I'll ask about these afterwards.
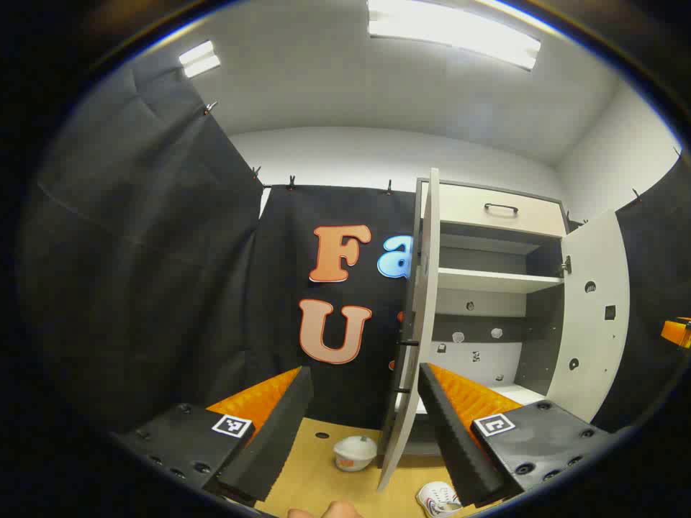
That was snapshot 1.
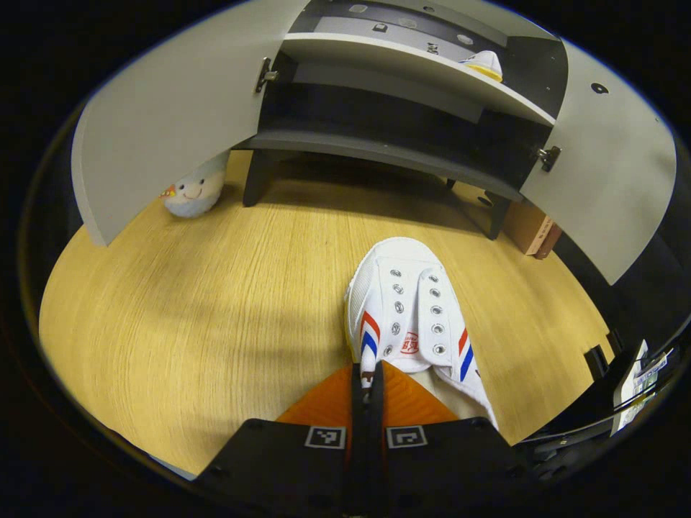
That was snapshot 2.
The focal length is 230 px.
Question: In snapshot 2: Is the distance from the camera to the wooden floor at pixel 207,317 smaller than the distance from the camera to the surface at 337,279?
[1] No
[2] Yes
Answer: 2

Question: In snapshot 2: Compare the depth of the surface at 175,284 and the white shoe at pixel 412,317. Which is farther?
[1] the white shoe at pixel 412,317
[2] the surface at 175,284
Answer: 2

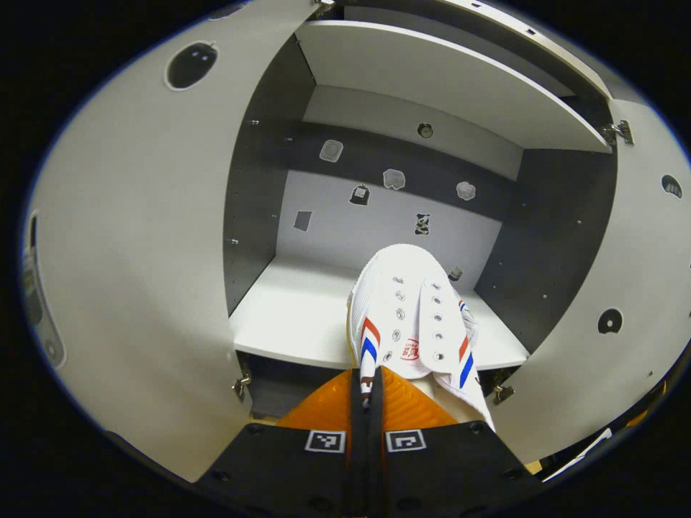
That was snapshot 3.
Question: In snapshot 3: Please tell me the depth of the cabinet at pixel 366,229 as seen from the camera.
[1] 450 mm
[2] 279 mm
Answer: 1

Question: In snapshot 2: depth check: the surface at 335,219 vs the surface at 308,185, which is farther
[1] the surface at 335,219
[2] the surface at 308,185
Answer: 2

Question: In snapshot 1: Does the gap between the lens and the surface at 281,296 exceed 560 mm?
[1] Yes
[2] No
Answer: 1

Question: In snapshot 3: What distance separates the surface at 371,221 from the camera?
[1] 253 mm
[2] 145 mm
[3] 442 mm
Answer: 3

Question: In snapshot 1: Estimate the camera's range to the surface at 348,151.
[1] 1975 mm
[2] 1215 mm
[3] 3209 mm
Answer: 1

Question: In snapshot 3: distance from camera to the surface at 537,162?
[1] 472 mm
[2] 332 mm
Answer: 2

